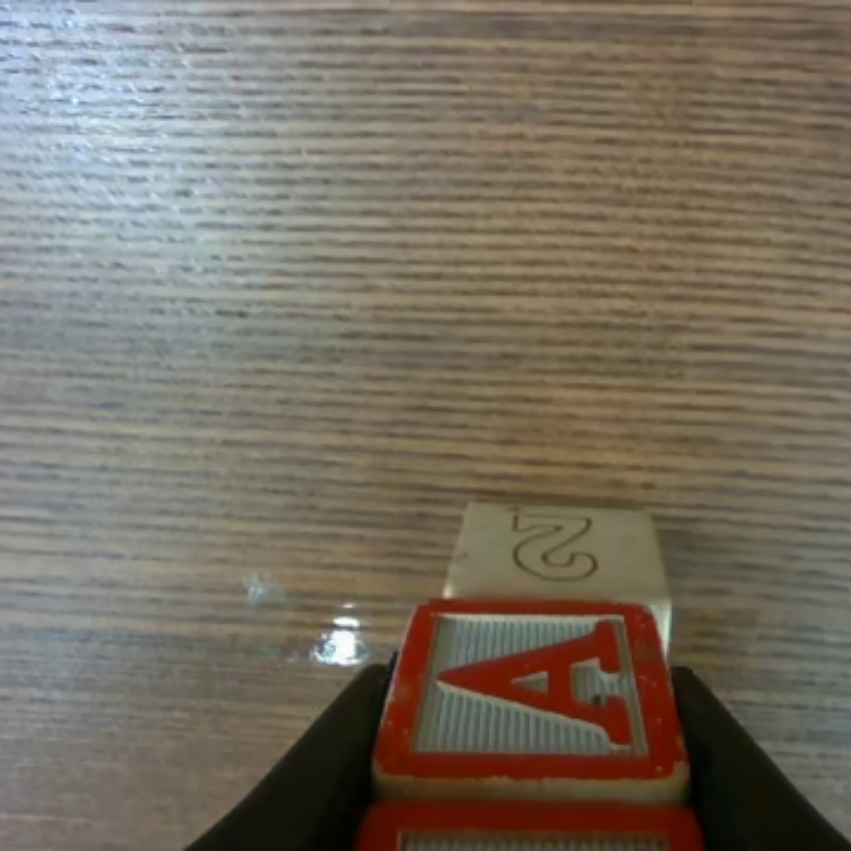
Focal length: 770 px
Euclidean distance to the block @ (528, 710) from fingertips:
1.9 centimetres.
